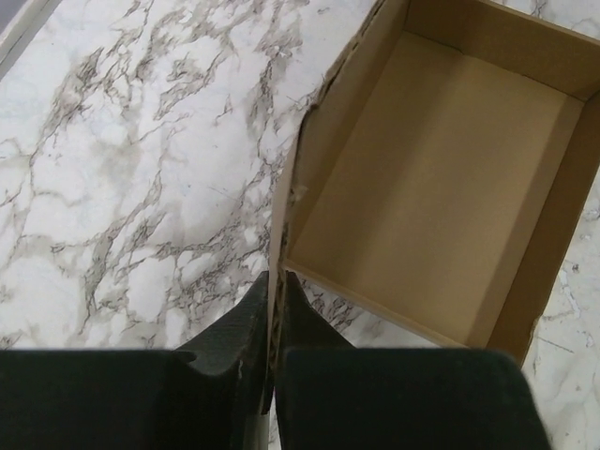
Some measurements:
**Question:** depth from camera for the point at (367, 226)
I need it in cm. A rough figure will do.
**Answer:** 35 centimeters

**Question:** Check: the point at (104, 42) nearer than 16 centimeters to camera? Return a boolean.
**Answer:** false

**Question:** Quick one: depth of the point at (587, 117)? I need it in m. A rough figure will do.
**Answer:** 0.35 meters

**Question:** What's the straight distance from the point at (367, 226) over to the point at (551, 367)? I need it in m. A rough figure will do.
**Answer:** 0.18 meters

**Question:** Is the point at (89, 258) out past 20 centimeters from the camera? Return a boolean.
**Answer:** true

